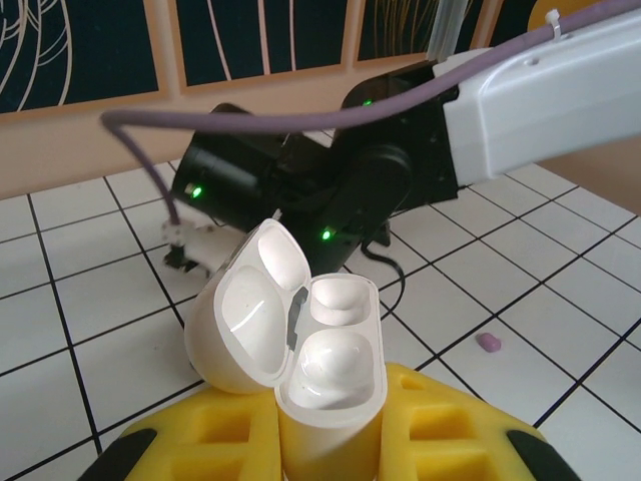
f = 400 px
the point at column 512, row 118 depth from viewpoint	0.188 meters.
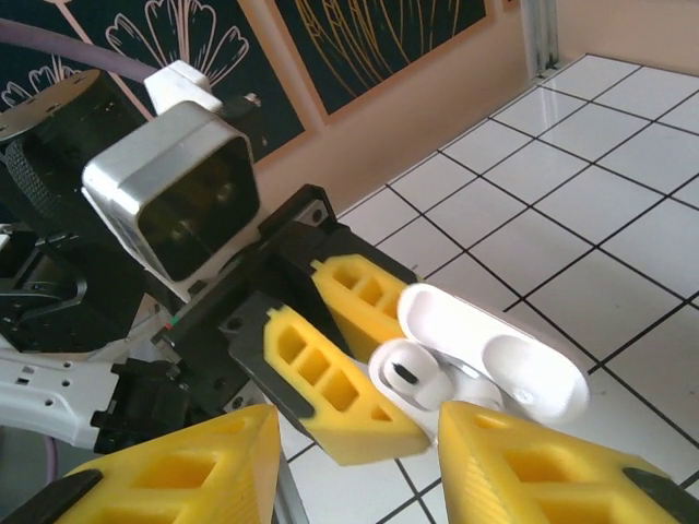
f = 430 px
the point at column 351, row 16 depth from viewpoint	0.606 meters.
